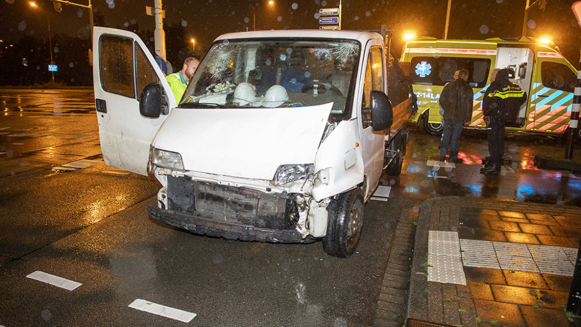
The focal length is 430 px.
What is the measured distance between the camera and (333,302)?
3.51 metres

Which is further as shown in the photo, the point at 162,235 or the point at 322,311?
the point at 162,235

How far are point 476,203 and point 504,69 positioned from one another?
3.40 meters

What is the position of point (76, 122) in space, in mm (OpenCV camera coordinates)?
(-7267, -1404, 14727)

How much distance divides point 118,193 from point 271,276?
340 centimetres

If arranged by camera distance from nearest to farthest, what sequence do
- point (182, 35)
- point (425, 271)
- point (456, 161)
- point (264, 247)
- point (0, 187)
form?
point (425, 271) → point (264, 247) → point (0, 187) → point (456, 161) → point (182, 35)

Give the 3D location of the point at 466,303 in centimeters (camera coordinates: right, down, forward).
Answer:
(133, 106, 327)

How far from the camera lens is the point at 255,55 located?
4.83m

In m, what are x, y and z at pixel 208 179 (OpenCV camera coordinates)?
(-0.72, 0.14, 3.78)

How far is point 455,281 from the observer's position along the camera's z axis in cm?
361

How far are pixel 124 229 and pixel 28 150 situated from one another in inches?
237

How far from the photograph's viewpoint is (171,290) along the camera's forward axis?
143 inches

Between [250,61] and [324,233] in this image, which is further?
[250,61]

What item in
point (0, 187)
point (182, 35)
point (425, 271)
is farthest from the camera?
point (182, 35)

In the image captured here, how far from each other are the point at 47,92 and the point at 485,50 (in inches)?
1374

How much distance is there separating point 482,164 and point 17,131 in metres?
12.2

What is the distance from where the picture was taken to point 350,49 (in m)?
4.56

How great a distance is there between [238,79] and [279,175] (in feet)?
5.52

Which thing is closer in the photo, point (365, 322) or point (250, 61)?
point (365, 322)

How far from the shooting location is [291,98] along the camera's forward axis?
14.5ft

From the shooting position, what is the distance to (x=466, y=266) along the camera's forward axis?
391 cm

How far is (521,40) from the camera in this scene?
12.0 metres

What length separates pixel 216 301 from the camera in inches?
137
